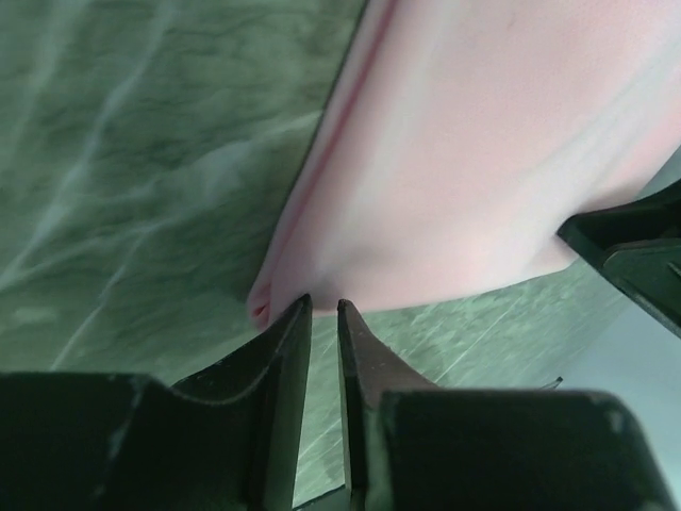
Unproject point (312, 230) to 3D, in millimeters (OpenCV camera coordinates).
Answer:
(-8, -9, 129)

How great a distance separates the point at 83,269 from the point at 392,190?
0.091 meters

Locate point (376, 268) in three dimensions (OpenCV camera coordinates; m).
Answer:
(0.014, 0.004, 0.161)

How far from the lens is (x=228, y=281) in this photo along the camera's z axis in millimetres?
127

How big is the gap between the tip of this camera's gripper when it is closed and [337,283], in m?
0.011

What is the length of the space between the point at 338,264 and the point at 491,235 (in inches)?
3.41

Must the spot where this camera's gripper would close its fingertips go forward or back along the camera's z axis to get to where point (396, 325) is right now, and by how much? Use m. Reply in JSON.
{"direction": "forward", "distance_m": 0.063}

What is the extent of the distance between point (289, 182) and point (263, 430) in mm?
69

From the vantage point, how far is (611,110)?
17.8 centimetres

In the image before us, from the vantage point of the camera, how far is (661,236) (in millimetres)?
252

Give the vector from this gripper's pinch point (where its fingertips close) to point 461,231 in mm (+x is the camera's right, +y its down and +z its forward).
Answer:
(58, -29, 29)

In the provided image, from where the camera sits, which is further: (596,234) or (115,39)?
(596,234)

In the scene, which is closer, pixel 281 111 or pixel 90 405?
pixel 90 405

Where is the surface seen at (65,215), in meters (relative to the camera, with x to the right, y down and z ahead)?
(-0.058, -0.009, 0.088)

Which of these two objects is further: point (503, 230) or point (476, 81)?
point (503, 230)

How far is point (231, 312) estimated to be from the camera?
0.136 meters

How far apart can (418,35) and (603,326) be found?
0.655 meters

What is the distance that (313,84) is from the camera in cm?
10.1

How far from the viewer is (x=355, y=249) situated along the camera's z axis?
0.147 m

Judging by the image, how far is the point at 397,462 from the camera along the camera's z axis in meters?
0.030

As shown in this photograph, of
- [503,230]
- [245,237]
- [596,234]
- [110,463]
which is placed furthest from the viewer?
[596,234]

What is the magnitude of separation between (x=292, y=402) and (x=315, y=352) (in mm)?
83

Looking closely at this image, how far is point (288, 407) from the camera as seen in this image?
0.096 metres

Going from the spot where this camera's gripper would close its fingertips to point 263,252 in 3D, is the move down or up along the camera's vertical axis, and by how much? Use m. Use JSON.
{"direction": "up", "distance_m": 0.019}

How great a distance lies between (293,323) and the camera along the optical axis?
0.378 feet

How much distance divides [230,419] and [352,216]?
0.094 m

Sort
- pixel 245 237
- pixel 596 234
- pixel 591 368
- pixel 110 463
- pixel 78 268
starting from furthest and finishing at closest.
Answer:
pixel 591 368
pixel 596 234
pixel 245 237
pixel 78 268
pixel 110 463
